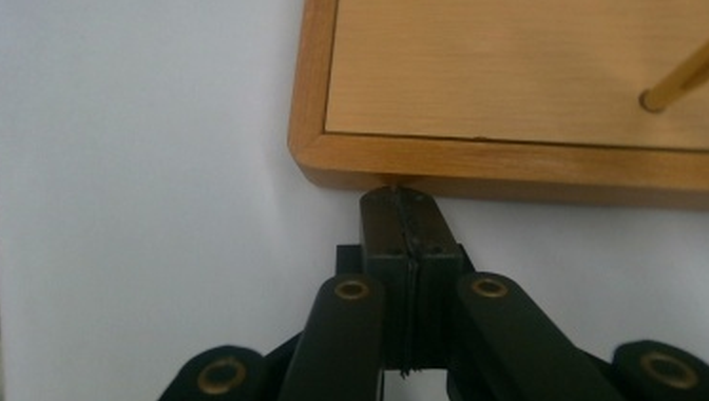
The depth of the spot at pixel (x=253, y=213) is 0.116 m.
Ranking the spot at pixel (x=605, y=289) and the spot at pixel (x=175, y=42) by depth, the farther comes out as the spot at pixel (x=175, y=42).
The photo places the spot at pixel (x=531, y=236) at a depth of 0.111 m.
The camera's distance to the spot at pixel (x=232, y=111) comes out to 0.123 m.
Between the spot at pixel (x=65, y=350) and the spot at pixel (x=438, y=293), the greater distance from the camera belongs to the spot at pixel (x=65, y=350).
Going straight from the spot at pixel (x=65, y=350) to the spot at pixel (x=253, y=213) covers 0.062 m.
